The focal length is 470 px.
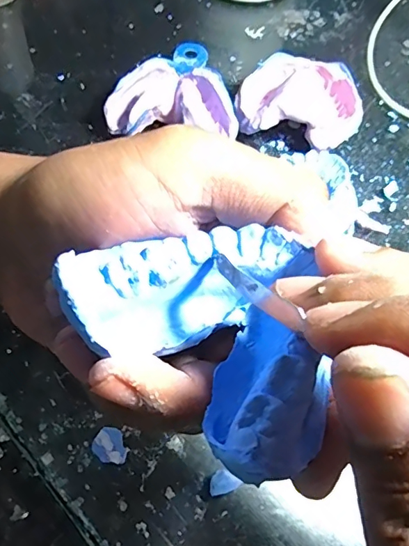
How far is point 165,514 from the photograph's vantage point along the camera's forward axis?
191 mm

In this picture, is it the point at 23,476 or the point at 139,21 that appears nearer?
the point at 23,476

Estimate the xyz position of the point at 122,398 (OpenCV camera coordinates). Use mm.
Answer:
(-21, 32, 113)

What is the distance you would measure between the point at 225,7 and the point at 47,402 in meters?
0.311

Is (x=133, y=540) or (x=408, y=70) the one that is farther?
(x=408, y=70)

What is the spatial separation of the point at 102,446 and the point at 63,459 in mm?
18

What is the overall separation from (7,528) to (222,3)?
14.47 inches

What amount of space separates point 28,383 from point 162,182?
0.435ft

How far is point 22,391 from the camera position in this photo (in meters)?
0.209

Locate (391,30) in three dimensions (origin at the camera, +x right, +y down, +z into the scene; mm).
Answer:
(133, -171, 377)

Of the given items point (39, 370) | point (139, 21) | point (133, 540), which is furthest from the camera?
point (139, 21)

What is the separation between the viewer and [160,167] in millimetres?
128

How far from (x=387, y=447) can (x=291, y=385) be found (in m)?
0.032

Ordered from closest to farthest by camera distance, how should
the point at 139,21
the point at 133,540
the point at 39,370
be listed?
the point at 133,540 → the point at 39,370 → the point at 139,21

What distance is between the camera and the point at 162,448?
204mm

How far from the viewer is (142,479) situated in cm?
19.6

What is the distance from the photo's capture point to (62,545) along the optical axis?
0.595 ft

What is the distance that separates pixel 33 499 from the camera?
0.188 meters

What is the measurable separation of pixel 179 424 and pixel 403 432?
2.35 inches

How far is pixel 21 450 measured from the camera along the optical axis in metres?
0.198

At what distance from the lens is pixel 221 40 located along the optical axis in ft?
1.160

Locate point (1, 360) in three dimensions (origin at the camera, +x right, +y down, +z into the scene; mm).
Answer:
(-98, 43, 216)
